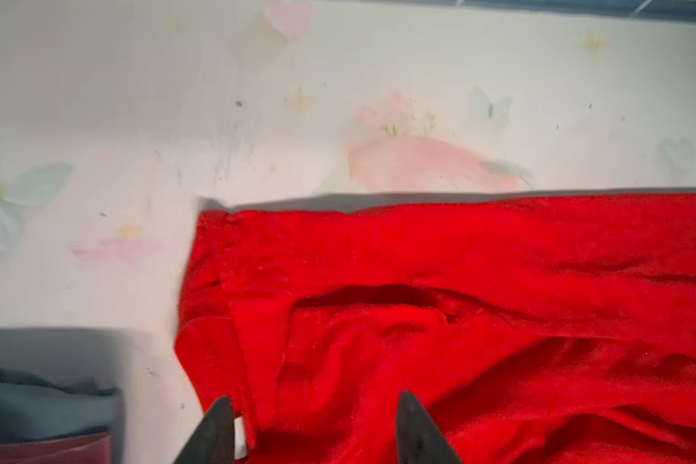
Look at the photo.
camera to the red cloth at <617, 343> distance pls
0.324m
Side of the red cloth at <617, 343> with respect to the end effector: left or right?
Right
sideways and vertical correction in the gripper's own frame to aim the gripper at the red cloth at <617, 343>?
Right 0.264m, down 0.180m
